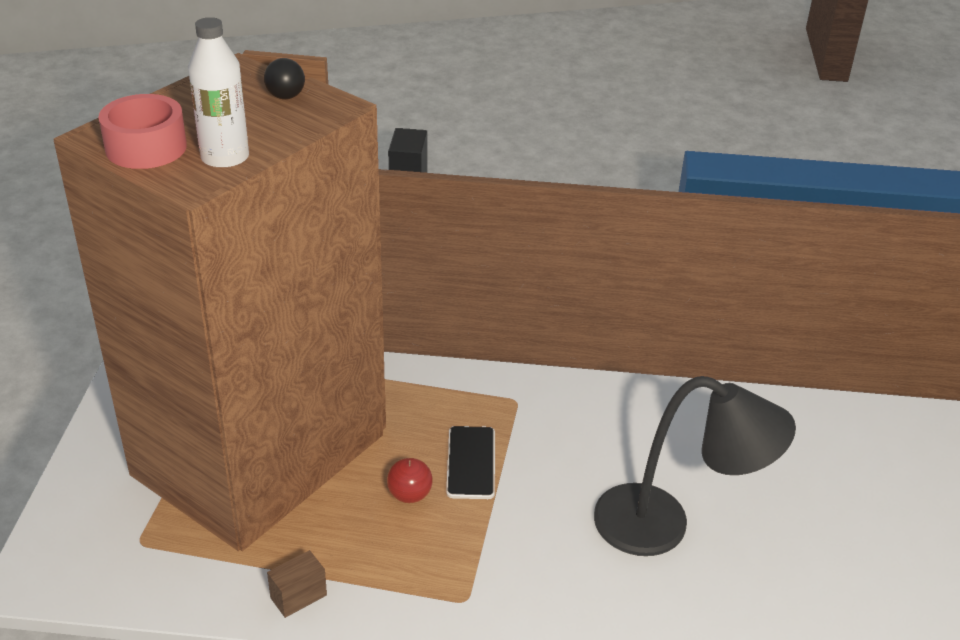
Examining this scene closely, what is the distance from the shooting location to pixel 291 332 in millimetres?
1599

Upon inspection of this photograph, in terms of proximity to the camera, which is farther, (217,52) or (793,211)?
(793,211)

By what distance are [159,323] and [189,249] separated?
0.178m

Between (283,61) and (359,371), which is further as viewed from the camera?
(359,371)

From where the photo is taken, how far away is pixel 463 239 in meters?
2.243

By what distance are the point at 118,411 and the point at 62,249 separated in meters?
1.909

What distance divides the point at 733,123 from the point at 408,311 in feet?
7.231

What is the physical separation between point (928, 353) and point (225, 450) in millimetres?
1416

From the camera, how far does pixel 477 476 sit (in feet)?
6.037

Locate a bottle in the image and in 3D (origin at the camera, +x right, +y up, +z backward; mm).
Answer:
(217, 97), at (-304, 258, -1366)

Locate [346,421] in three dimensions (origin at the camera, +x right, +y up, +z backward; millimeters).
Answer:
(-205, -155, -1808)

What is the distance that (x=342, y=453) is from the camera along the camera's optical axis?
1837mm

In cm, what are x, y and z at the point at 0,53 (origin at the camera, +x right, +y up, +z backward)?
(-180.2, 100.1, -443.4)

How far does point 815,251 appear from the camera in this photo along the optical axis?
7.161 feet

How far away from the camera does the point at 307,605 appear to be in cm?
164.9

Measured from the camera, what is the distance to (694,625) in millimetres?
1644

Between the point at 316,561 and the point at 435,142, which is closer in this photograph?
the point at 316,561

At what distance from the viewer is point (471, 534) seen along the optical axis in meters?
1.759
